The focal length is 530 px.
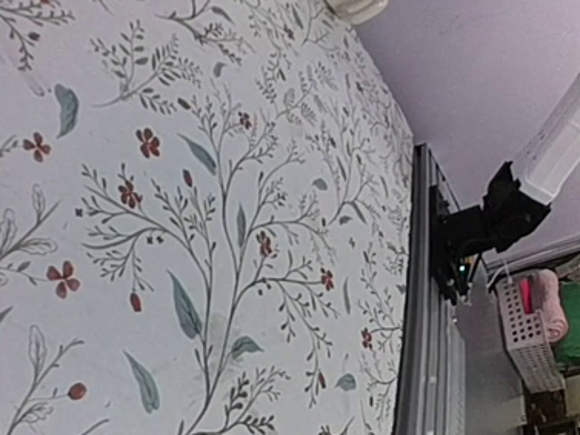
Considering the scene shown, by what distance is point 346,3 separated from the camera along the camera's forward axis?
0.639m

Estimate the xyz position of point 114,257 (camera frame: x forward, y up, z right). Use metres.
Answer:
(0.207, -0.016, -0.072)

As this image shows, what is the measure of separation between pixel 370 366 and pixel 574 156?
1.194 feet

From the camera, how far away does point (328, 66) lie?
0.544 meters

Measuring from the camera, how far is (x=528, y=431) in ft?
2.846

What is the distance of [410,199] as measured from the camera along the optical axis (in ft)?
2.099

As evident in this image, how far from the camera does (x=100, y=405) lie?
174 millimetres

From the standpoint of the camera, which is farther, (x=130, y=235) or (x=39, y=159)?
(x=130, y=235)

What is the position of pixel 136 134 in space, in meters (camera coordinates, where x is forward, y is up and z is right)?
(0.246, 0.041, -0.074)

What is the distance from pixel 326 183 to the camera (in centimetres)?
42.4

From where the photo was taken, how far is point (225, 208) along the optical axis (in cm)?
28.8

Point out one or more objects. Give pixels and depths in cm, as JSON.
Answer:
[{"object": "metal rail", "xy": [425, 417], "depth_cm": 43.7}]

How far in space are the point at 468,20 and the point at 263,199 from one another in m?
0.552

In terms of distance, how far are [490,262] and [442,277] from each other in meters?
0.402

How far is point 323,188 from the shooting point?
0.413 meters

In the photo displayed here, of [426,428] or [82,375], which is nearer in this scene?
[82,375]

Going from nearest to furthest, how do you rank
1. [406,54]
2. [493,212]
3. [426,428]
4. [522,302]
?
[426,428]
[493,212]
[406,54]
[522,302]

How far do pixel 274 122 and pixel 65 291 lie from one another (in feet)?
0.766
